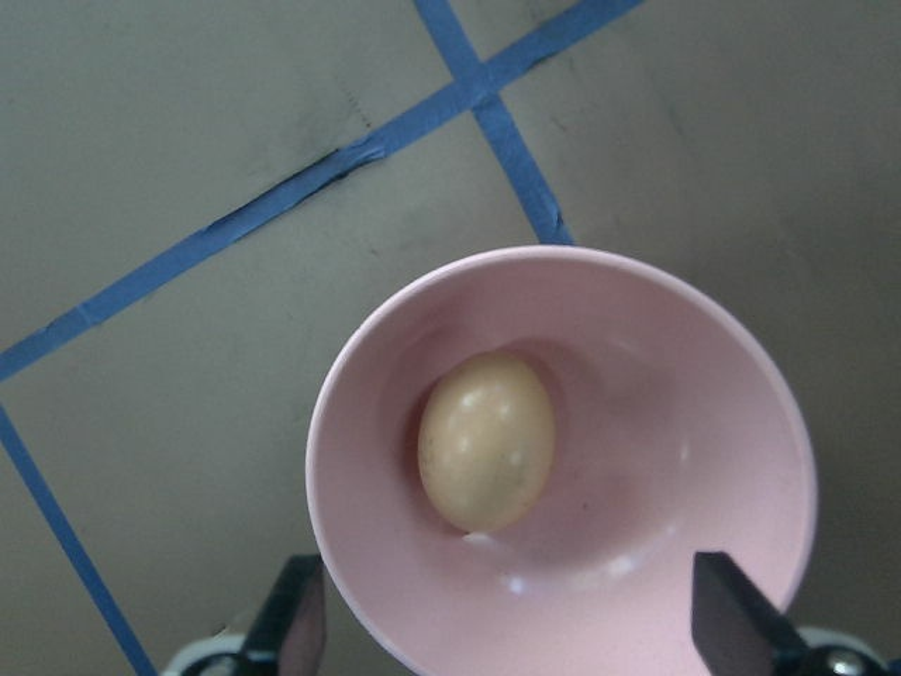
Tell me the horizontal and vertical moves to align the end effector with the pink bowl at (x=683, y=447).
right: 2.3 inches and up: 0.8 inches
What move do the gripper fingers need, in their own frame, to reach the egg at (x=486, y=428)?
left: 0.1 inches, up: 1.1 inches and forward: 1.5 inches
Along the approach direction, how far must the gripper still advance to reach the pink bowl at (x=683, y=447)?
about 1.8 inches
